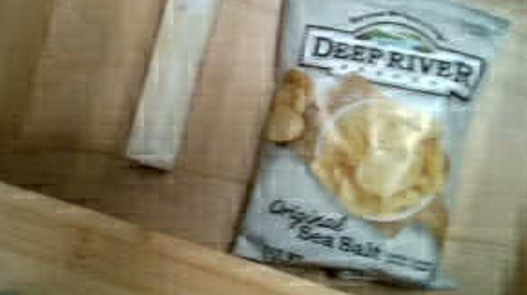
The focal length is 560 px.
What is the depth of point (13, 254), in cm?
28.6
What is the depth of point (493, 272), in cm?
35.3
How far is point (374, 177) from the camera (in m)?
0.323
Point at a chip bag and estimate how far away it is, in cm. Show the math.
Pixel: (389, 48)
Edge pixels: (270, 109), (462, 153)
Span in pixels = sqrt((462 - 270)**2 + (153 - 109)**2) = 197 px
Actual span ~ 11.4 cm
Depth = focal length * actual span / span in pixels = 560 * 11.4 / 197 = 32.4 cm
